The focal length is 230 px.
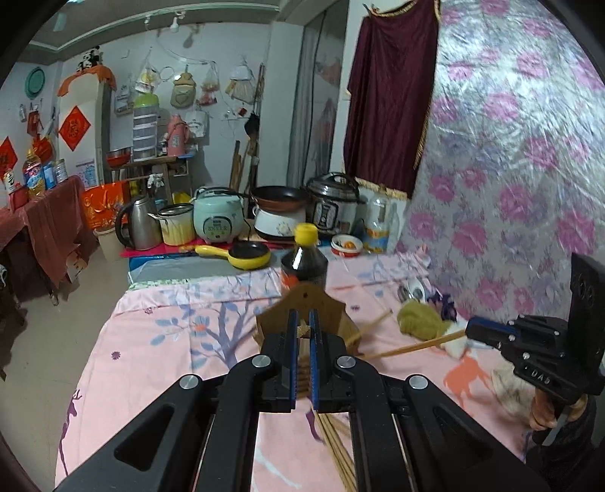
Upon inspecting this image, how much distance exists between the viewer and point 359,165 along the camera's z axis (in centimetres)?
107.4

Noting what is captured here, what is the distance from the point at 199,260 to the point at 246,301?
1.135 ft

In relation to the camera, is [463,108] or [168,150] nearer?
[463,108]

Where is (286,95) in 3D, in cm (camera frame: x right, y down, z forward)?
(-17.1, -155.0, 183.6)

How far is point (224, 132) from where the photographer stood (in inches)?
78.52

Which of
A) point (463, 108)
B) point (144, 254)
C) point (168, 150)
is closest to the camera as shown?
point (463, 108)

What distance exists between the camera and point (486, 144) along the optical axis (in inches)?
17.65

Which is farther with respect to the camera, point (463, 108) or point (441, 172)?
point (441, 172)

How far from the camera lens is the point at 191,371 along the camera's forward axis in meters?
0.37

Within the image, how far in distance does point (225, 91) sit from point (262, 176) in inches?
39.25

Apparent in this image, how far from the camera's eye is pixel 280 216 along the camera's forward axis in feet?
3.03

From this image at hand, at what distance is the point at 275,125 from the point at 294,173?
546 millimetres

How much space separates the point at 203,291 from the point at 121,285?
3.889ft

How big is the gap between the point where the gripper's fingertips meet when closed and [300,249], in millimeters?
226

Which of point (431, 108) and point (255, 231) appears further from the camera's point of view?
point (255, 231)

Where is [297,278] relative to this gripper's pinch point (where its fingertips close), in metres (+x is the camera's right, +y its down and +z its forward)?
(-0.009, -0.004, 0.212)

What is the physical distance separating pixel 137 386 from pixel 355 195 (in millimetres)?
1042

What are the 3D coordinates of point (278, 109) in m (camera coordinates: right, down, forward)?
(-0.243, -1.412, 1.894)

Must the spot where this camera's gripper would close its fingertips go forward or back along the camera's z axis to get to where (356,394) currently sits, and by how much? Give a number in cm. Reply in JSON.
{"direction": "back", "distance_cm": 6.7}

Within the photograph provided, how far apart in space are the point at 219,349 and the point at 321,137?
228.1cm

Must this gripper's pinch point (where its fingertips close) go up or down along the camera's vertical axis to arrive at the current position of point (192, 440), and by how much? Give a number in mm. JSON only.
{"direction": "down", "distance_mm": 19}

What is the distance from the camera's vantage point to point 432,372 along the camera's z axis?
0.39 metres

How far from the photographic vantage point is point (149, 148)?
153.2 centimetres

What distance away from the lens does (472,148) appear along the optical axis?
498mm

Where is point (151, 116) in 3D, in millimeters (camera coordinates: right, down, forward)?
(-1284, -1187, 1381)

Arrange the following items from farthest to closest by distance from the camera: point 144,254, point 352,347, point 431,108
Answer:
point 144,254, point 431,108, point 352,347

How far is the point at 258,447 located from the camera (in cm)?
25.5
